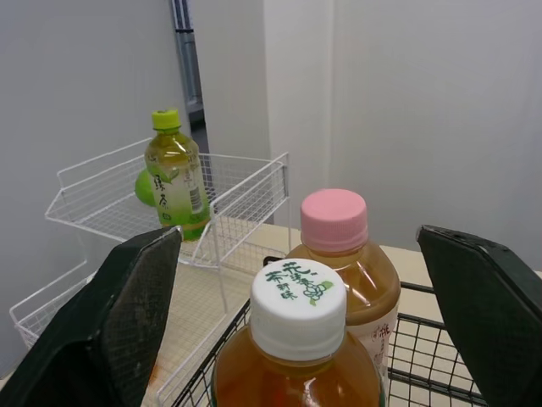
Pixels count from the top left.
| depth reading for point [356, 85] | 33 inches |
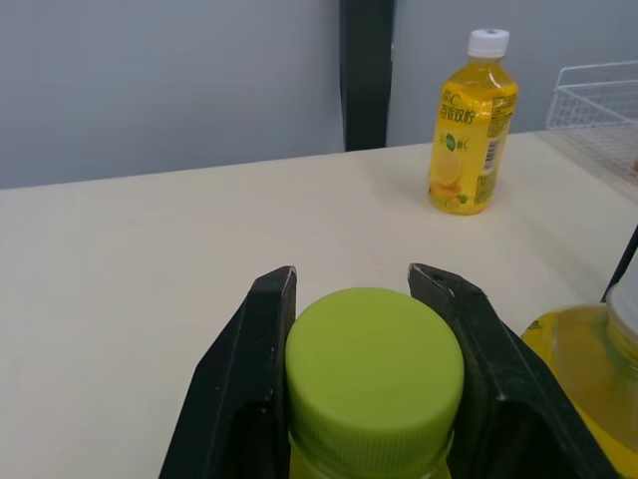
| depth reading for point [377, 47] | 22 inches |
